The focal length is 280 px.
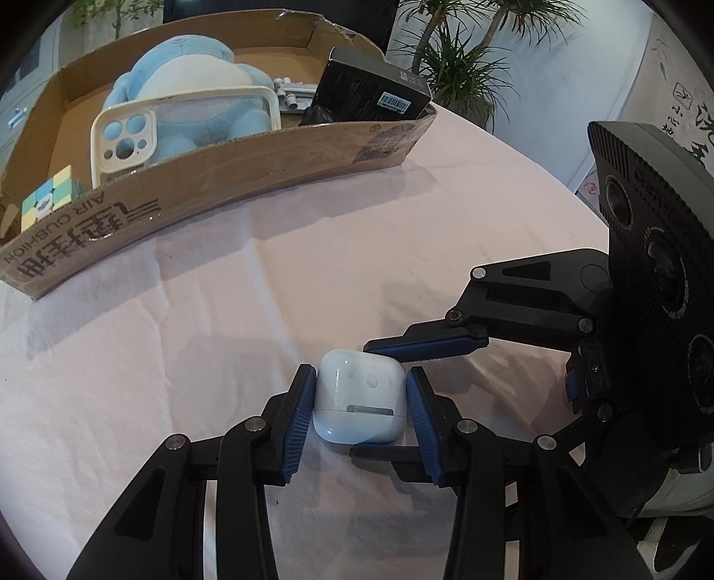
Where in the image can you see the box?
(232, 178)

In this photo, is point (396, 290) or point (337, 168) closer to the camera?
point (396, 290)

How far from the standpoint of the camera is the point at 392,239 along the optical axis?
20.5 cm

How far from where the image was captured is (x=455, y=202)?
26.4 cm

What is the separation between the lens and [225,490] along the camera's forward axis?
0.050 meters

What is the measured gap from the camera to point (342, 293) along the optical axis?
167 millimetres

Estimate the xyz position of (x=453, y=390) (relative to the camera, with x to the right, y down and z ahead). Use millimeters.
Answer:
(53, 49, 145)

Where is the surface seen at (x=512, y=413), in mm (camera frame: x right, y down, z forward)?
(94, 67, 141)

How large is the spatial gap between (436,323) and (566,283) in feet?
0.209

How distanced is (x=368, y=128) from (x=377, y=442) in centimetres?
19.8

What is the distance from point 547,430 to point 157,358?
0.782 feet

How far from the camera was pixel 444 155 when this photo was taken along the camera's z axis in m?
0.345

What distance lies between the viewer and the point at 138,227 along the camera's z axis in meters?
0.136

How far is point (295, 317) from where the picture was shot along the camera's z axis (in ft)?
0.497

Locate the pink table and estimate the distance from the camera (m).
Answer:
(267,277), 0.163 m

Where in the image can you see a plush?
[187, 84]

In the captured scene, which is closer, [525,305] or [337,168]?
[525,305]

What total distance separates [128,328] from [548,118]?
6.697 feet

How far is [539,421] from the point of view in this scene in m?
0.140

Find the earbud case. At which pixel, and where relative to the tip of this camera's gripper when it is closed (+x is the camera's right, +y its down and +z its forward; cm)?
(359,408), offset (0.0, 0.8, -2.5)

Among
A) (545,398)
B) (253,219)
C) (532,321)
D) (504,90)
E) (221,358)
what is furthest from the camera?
(504,90)
